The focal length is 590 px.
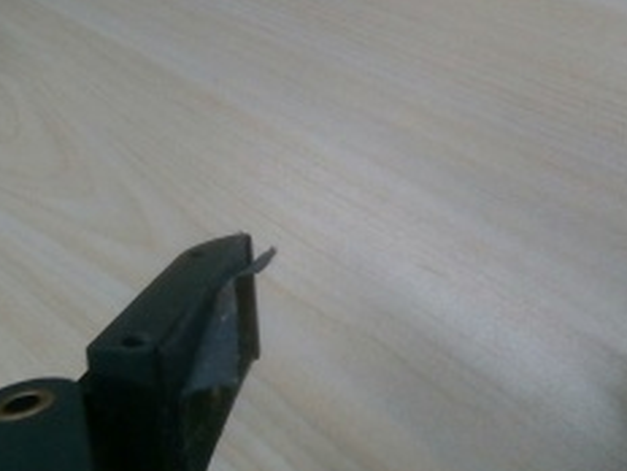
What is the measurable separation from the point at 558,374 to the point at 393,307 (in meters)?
0.040

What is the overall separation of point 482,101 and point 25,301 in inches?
5.39

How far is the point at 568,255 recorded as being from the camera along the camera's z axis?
0.129 meters

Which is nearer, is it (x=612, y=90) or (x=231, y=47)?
(x=612, y=90)

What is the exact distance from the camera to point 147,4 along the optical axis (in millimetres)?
227

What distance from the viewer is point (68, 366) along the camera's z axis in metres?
0.158

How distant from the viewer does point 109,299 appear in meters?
0.165

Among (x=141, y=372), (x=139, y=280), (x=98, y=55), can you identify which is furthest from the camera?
(x=98, y=55)

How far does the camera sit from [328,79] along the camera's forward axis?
179 millimetres

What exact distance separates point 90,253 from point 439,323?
0.331 feet

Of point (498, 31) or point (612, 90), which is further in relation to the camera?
point (498, 31)

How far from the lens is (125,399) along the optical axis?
69mm

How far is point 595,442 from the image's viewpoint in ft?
0.358

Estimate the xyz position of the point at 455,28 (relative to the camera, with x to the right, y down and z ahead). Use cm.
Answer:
(4.3, -6.3, 17.3)

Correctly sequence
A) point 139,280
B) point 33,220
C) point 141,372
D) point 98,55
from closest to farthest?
point 141,372, point 139,280, point 33,220, point 98,55

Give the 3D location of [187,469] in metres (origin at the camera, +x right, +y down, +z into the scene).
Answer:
(-0.015, 0.028, 0.074)

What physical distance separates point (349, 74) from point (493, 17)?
47 millimetres

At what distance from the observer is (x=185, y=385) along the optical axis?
0.073 m

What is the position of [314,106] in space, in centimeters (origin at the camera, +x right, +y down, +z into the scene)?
(0.1, -3.8, 17.6)

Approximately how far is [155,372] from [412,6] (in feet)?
0.504

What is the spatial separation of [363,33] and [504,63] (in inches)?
1.86

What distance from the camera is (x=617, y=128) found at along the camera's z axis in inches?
5.49

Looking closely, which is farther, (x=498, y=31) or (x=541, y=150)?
(x=498, y=31)
